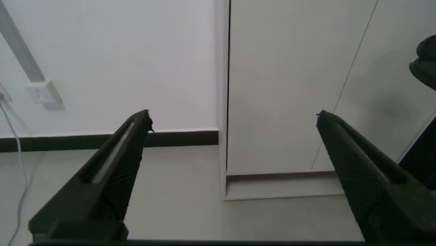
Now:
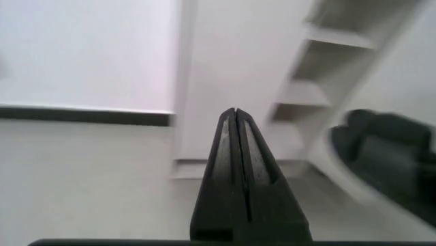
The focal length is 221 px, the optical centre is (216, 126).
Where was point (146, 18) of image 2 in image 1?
out of view
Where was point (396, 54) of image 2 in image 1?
out of view
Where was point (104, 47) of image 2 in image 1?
[165, 12]
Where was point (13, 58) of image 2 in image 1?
[86, 32]
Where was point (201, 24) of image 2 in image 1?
out of view
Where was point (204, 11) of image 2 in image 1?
out of view
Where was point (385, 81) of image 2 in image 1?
out of view
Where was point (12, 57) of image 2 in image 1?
[85, 31]
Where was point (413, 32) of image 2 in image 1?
out of view
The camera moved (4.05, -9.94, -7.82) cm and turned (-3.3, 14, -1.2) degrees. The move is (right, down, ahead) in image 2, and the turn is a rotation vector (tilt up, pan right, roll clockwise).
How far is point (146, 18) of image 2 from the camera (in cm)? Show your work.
Same point in image 1: out of view, so can't triangulate
Estimated depth ≈ 49.4 cm
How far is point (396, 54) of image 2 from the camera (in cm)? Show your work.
Same point in image 1: out of view, so can't triangulate
Estimated depth ≈ 40.4 cm
